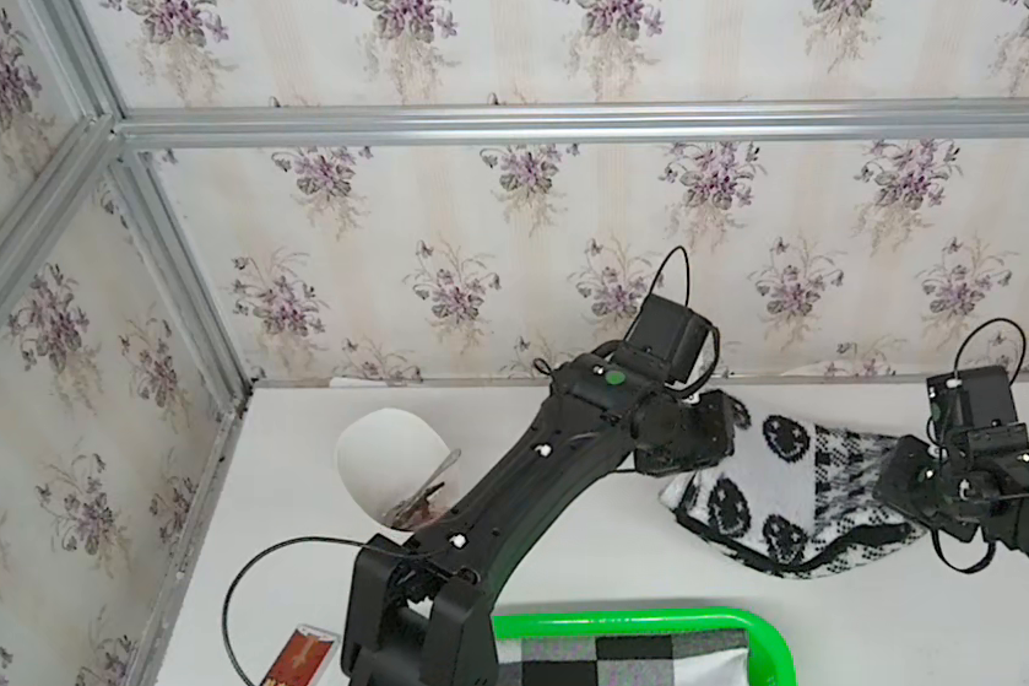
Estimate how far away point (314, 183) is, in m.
1.047
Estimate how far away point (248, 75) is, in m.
0.944
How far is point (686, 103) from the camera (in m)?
0.982
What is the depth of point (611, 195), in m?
1.065
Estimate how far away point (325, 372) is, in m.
1.248
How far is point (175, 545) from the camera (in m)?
1.114
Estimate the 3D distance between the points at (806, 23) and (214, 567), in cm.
89.5
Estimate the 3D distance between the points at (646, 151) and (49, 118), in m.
0.610
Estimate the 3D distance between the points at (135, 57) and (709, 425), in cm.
70.3
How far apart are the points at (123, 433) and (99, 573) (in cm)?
16.6
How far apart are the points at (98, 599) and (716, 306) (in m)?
0.808
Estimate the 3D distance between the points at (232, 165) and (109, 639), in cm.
54.4
